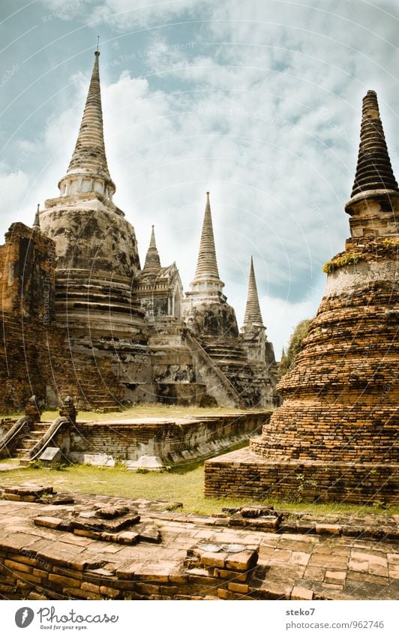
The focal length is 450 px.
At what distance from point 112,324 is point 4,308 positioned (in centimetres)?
531

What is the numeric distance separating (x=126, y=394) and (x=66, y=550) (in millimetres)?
14841

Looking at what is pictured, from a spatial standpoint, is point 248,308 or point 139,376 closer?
point 139,376

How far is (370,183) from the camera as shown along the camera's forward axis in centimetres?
1158

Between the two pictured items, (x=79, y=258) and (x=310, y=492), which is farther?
(x=79, y=258)

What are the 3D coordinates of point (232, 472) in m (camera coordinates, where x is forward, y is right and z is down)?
(8.29, 0.60, 2.83)

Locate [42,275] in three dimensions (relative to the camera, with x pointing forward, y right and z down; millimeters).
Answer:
(18859, -6591, -1793)

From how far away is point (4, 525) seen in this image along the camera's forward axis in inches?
212

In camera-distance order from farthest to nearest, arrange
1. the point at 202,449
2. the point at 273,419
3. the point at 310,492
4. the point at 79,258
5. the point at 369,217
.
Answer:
the point at 79,258, the point at 202,449, the point at 369,217, the point at 273,419, the point at 310,492

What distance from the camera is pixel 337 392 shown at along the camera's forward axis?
344 inches

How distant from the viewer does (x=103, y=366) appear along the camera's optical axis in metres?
18.5

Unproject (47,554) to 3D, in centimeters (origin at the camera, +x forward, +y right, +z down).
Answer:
(441, -149, 232)

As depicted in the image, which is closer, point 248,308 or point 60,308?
point 60,308

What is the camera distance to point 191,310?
32562 millimetres

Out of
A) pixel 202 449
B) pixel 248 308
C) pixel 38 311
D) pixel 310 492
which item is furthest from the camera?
pixel 248 308

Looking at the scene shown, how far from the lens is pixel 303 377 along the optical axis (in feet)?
31.1

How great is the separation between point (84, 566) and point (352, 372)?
617 centimetres

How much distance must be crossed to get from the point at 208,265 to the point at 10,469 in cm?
2592

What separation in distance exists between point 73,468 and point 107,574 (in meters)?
7.51

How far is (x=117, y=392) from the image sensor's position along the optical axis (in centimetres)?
1861

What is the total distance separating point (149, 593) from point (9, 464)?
787 cm

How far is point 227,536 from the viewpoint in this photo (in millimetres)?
5391

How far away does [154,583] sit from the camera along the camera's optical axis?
4.02 meters
